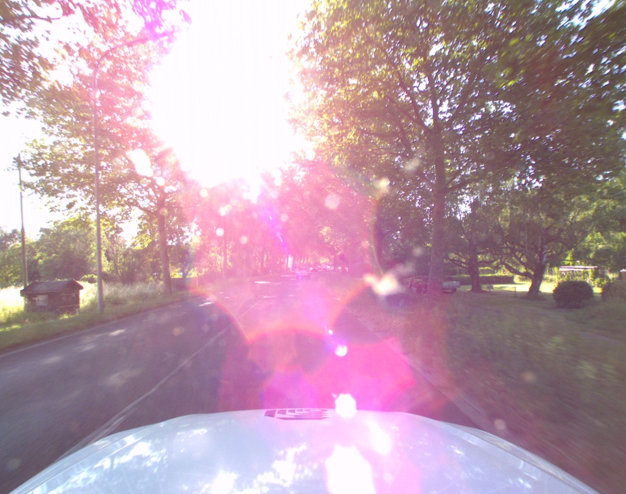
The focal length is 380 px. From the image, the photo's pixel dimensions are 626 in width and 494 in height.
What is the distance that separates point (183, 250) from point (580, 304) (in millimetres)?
43876

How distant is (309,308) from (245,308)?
2.53 m

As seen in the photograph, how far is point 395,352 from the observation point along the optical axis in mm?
6787

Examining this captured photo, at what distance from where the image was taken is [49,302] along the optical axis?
2164 cm

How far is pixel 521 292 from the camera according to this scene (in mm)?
33680

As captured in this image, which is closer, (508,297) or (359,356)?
(359,356)

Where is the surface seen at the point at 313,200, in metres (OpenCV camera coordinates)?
(-0.07, -3.43, 29.27)

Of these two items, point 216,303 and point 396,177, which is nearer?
point 216,303

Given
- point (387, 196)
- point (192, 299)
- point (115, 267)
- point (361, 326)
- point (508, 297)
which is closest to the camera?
point (361, 326)

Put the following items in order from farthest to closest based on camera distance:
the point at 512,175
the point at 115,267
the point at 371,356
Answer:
the point at 115,267
the point at 512,175
the point at 371,356

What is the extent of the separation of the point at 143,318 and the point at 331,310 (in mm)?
6268

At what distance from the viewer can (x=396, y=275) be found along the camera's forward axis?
6394cm

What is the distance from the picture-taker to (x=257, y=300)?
1842 cm

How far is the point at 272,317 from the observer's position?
38.5ft

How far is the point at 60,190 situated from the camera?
18682 mm

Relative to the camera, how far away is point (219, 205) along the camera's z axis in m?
27.8

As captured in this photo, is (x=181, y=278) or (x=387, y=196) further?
(x=181, y=278)

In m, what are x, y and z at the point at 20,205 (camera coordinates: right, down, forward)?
(-17.95, -2.54, 22.41)

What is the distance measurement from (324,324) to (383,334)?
2.05 metres

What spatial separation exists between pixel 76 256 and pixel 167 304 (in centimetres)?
6684

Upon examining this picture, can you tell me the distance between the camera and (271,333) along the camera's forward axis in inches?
349

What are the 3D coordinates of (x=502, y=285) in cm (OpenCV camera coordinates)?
(2039, 420, 4268)

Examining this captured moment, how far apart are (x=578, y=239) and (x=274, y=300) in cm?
1907
